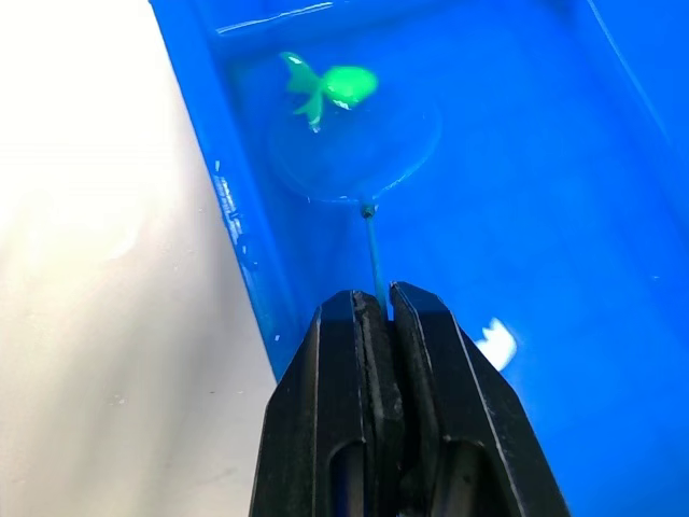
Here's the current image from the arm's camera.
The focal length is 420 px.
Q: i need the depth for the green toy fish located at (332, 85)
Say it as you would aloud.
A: Seventeen centimetres
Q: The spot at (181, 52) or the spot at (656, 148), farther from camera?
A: The spot at (656, 148)
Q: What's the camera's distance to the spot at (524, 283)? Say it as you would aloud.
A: Seventeen centimetres
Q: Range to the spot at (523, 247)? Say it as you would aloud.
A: Seventeen centimetres
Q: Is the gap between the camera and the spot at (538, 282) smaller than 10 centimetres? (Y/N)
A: N
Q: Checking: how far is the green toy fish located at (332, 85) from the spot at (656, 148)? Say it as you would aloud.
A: Fourteen centimetres
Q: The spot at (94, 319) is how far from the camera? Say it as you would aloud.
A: Seventeen centimetres
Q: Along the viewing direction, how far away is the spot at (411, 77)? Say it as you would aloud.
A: Eighteen centimetres
